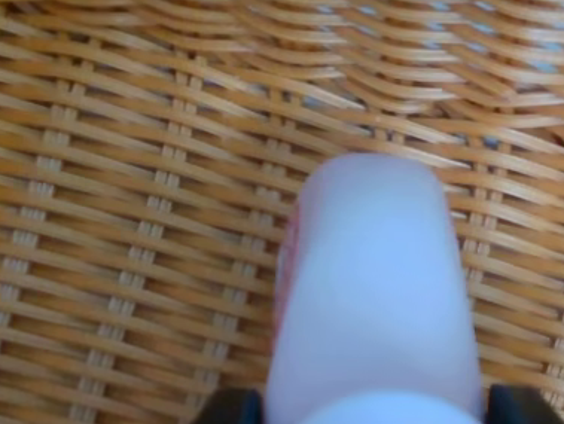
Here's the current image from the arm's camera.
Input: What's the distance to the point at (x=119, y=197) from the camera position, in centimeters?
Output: The point at (x=119, y=197) has a depth from the camera of 20.0 cm.
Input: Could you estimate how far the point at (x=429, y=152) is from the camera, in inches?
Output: The distance between the lens and the point at (x=429, y=152) is 7.7 in.
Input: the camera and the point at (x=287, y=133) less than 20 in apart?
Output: Yes.
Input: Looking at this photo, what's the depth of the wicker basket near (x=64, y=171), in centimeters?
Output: The depth of the wicker basket near (x=64, y=171) is 20.3 cm.
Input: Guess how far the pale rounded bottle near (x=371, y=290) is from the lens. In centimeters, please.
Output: The distance between the lens and the pale rounded bottle near (x=371, y=290) is 11.5 cm.
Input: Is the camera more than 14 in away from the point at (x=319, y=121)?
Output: No.
